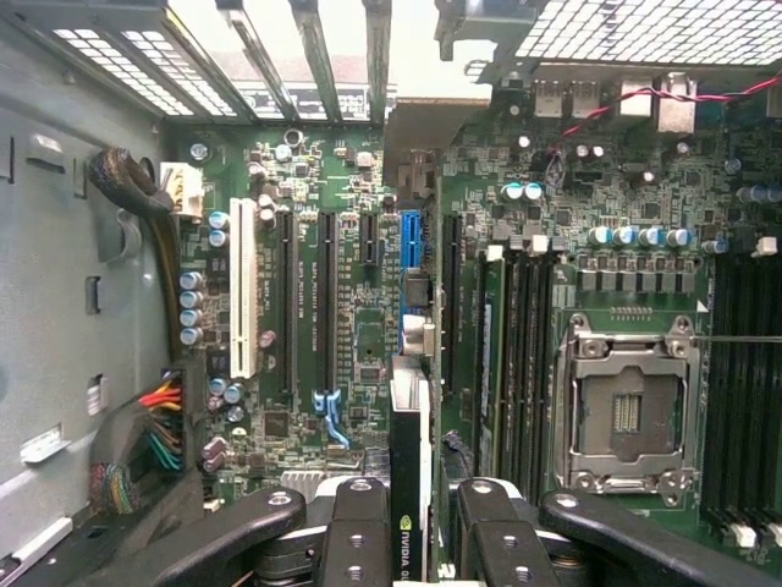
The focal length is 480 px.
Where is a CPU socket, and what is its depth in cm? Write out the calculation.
Position in the image: (626, 394)
Edges: (622, 492), (629, 334)
Size in the image = √((629 − 622)² + (492 − 334)²) = 158 px
Real size ≈ 8.3 cm
Distance from the camera = focal length × real size / size in the image = 480 × 8.3 / 158 = 25.2 cm
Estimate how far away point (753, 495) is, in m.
0.25
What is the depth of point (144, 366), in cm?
22.0
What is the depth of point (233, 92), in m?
0.20
